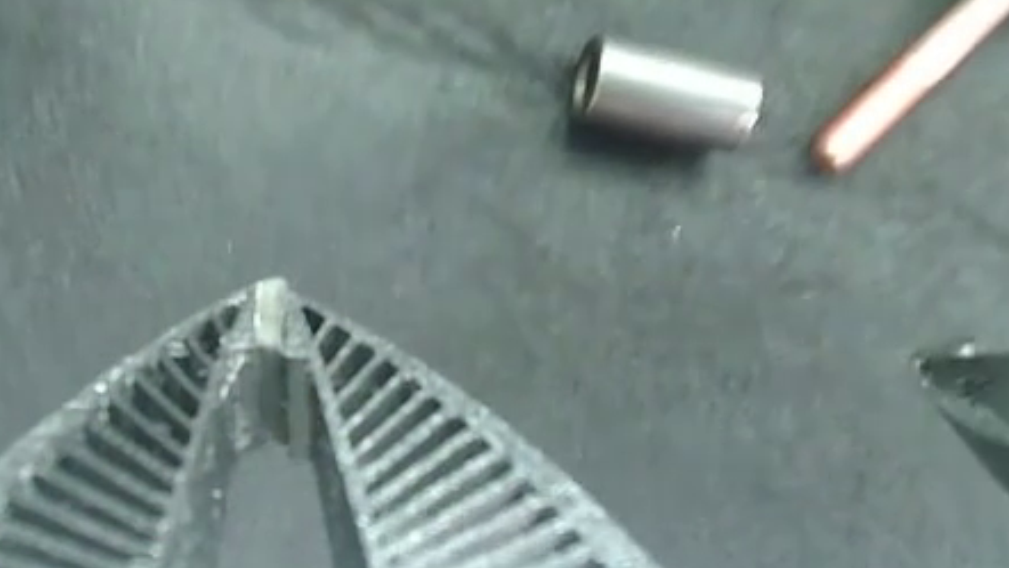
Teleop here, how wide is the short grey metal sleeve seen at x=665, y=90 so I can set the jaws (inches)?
0.7 in

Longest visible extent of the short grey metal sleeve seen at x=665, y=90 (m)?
0.036 m

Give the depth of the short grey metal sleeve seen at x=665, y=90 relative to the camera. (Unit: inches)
7.9 in

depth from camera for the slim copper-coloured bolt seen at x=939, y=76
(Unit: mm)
211 mm

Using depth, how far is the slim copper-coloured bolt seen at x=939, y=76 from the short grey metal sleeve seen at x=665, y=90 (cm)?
5.9 cm

